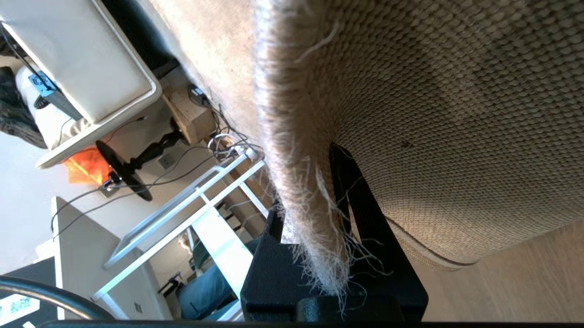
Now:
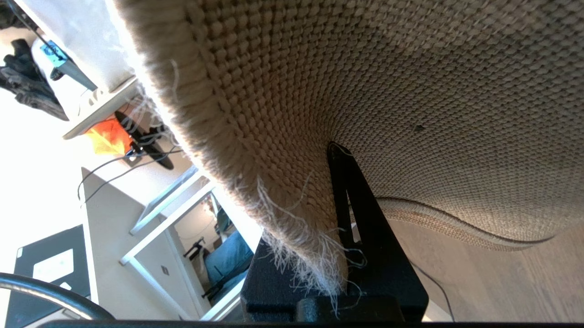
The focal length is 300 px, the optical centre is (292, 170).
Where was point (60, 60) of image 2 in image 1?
[48, 90]
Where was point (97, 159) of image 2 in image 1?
[72, 190]
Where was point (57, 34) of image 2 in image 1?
[48, 65]
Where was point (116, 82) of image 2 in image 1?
[102, 114]
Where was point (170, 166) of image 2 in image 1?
[150, 199]
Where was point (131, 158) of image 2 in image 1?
[108, 189]
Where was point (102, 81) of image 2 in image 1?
[88, 112]
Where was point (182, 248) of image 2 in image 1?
[157, 283]
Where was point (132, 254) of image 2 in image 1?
[105, 290]
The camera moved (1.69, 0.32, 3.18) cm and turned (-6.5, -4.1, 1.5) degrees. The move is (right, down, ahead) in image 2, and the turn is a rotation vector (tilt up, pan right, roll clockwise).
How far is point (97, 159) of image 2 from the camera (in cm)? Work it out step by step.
In image 1: (72, 190)
Lens distortion: small
Without the rotation = (72, 190) rotated by (6.5, 4.1, -1.5) degrees = (104, 161)
Shift in x = 104 − 97 = 7 px, too small to triangulate
Depth by eye ≈ 173.2 cm
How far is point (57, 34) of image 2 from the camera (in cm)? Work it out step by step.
In image 1: (48, 65)
Lens distortion: small
Without the rotation = (48, 65) rotated by (6.5, 4.1, -1.5) degrees = (69, 38)
Shift in x = 69 − 57 = 12 px
Pixels from centre = 69 − 292 = -223 px
Depth = (focal length × move right − pixels from centre × move ahead) ÷ shift = (300 × 1.69 − (-223) × 3.18) ÷ 12 = (507 − (-709.14)) ÷ 12 = 1216.14 ÷ 12 = 101.3 cm
